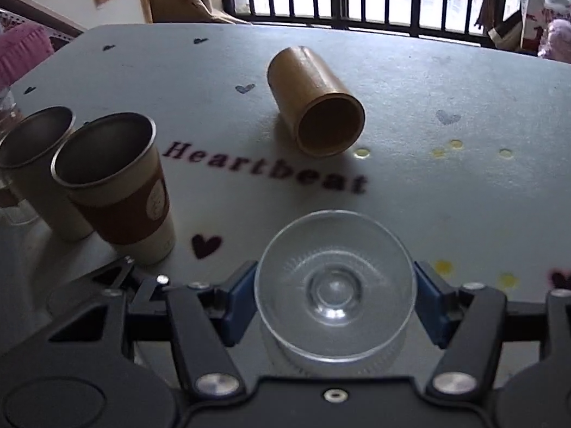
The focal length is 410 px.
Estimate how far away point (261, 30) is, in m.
0.627
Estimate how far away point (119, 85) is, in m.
0.512
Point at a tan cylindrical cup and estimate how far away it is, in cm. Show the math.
Location: (323, 118)
Edges: (282, 117), (343, 84)
Apparent span = √((343 - 282)² + (117 - 84)²) = 69 px
Real span ≈ 6.4 cm
Distance = focal length × real span / apparent span = 410 × 6.4 / 69 = 38.0 cm
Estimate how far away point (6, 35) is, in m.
0.742
